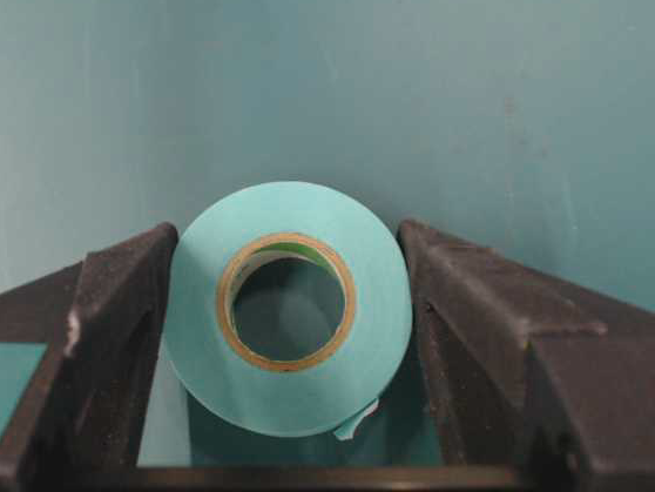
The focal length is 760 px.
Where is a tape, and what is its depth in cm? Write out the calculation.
Location: (268, 222)
Edges: (274, 434), (305, 184)
Apparent span = √((305 - 274)² + (434 - 184)²) = 252 px
Actual span ≈ 4.9 cm
Distance = focal length × actual span / apparent span = 760 × 4.9 / 252 = 14.8 cm
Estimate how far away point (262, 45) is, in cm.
19.0
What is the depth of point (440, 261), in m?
0.13
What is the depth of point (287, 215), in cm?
15.3
